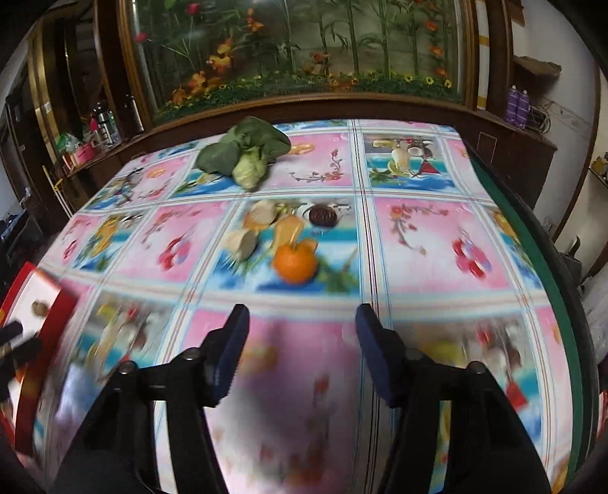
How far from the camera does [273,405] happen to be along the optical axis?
4.38 inches

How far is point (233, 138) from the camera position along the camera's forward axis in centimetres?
27.2

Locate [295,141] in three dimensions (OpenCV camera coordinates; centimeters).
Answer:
(-0.9, -16.6, 32.9)

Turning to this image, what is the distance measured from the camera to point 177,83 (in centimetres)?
88.7

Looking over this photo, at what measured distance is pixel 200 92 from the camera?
90.8 centimetres

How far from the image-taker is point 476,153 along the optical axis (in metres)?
0.304

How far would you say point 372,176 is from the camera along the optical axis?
0.272 meters

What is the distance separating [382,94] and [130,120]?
1.451 meters

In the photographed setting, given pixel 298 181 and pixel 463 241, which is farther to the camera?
pixel 298 181

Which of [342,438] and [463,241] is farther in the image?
[463,241]

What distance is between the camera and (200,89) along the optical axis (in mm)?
890

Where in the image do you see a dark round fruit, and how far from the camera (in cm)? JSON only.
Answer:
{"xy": [322, 216], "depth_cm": 20.9}

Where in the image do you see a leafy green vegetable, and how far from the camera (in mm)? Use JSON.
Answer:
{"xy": [245, 154], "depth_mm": 260}

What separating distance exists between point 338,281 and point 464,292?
0.331ft

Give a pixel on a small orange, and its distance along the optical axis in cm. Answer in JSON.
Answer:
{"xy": [295, 263], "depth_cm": 15.7}

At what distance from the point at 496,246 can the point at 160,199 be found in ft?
1.409

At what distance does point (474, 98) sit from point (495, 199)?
0.978 meters

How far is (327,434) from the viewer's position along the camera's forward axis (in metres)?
0.097

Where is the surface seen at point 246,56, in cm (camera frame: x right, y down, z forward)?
(-25.4, -90.2, 78.6)

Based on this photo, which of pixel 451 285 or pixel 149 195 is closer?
pixel 451 285
